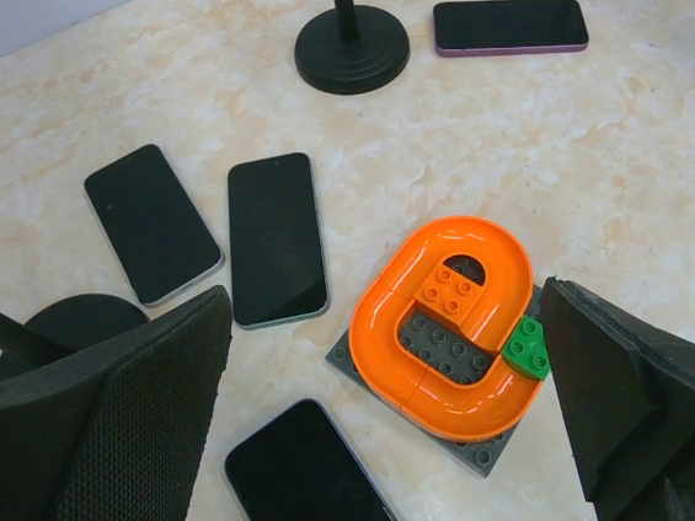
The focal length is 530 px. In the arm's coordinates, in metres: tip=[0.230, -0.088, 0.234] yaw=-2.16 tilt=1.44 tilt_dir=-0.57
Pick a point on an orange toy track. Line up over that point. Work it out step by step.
Orange toy track: pixel (465, 413)
Going straight down, the gripper lands at: (424, 445)
Offset right in the image: about 0.026 m
Offset up in the image: about 0.014 m
Image right, in the arm's axes = (cos(yaw), sin(yaw)) = (cos(-2.16), sin(-2.16)) = (-0.556, -0.831)
Image up, in the arm's axes = (-sin(yaw), cos(yaw)) = (0.831, -0.556)
Move = offset right * image right + offset up * image up = 0.026 * (-0.556, -0.831) + 0.014 * (0.831, -0.556) = (-0.003, -0.029) m
New position = tip + move = (0.230, -0.088) + (-0.003, -0.029) = (0.227, -0.117) m
Length of the move = sqrt((-0.003)^2 + (-0.029)^2) = 0.029 m
Already lined up (within 0.02 m)? 0.029 >= 0.02, so no
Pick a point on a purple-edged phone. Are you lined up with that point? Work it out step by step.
Purple-edged phone: pixel (530, 26)
Going straight down, the gripper lands at: (424, 445)
Offset right in the image: about 0.114 m
Offset up in the image: about 0.380 m
Image right, in the arm's axes = (cos(yaw), sin(yaw)) = (cos(-2.16), sin(-2.16)) = (-0.556, -0.831)
Image up, in the arm's axes = (-sin(yaw), cos(yaw)) = (0.831, -0.556)
Move = offset right * image right + offset up * image up = 0.114 * (-0.556, -0.831) + 0.380 * (0.831, -0.556) = (0.252, -0.306) m
New position = tip + move = (0.230, -0.088) + (0.252, -0.306) = (0.482, -0.394) m
Length of the move = sqrt(0.252^2 + (-0.306)^2) = 0.396 m
Lined up (within 0.02 m)? 0.396 >= 0.02, so no
